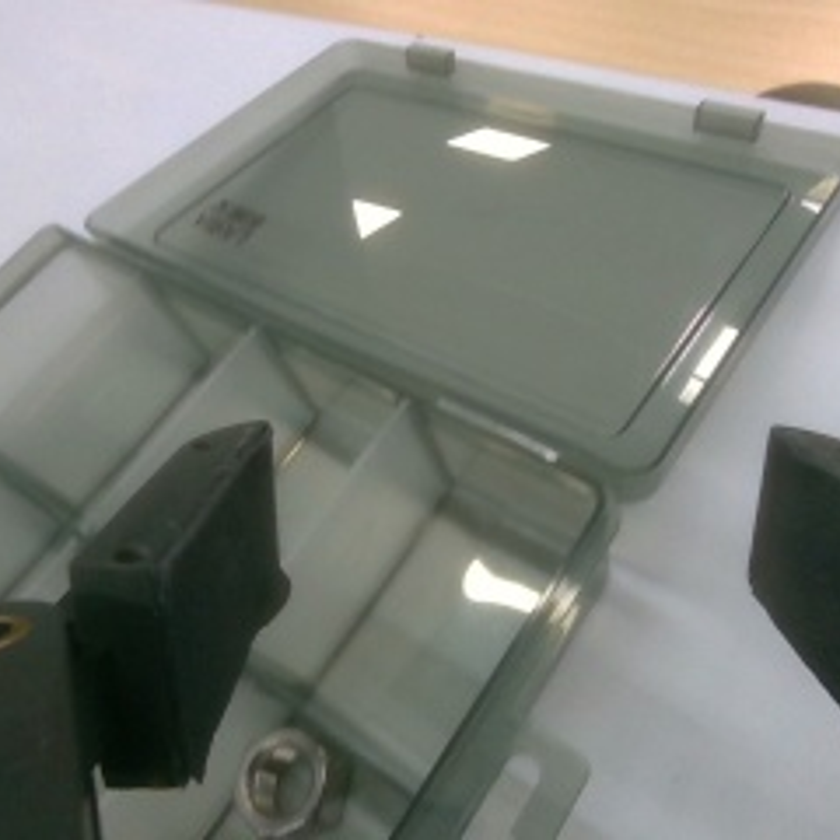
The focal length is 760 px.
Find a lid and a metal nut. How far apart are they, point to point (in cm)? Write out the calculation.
Lid: pixel (526, 236), depth ≈ 23.6 cm
Metal nut: pixel (295, 778), depth ≈ 16.2 cm
Difference across the image ≈ 14.6 cm
Depth difference = 23.6 − 16.2 = 7.4 cm
Total distance = √(difference across the image² + depth difference²) = √(14.6² + 7.4²) = 16.4 cm
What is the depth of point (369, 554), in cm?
17.6
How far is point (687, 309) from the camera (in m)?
0.209
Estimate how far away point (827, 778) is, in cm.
14.7
